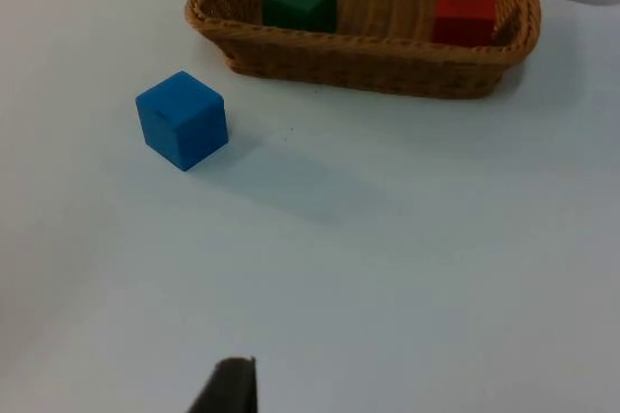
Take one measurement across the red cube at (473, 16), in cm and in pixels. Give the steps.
Physical size ≈ 4.7 cm
Edges: (436, 12), (494, 19)
Size in pixels = √((494 - 436)² + (19 - 12)²) = 58 px
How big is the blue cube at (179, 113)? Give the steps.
Physical size ≈ 6.7 cm
Edges: (160, 84), (207, 155)
Size in pixels = √((207 - 160)² + (155 - 84)²) = 85 px
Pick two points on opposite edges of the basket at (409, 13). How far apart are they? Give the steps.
Physical size ≈ 29.2 cm
Edges: (186, 13), (539, 13)
Size in pixels = 539 - 186 = 353 px
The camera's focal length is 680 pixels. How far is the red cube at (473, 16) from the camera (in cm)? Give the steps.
Depth = focal length × physical size / size in pixels = 680 × 4.7 / 58 = 55.1 cm
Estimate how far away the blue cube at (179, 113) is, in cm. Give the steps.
Depth = focal length × physical size / size in pixels = 680 × 6.7 / 85 = 53.6 cm
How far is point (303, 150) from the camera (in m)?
0.563
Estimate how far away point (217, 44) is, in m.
0.601
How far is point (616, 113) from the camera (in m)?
0.585
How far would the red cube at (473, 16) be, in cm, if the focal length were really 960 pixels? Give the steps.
Depth = focal length × physical size / size in pixels = 960 × 4.7 / 58 = 77.8 cm
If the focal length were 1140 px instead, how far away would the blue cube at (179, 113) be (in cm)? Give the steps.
Depth = focal length × physical size / size in pixels = 1140 × 6.7 / 85 = 89.9 cm
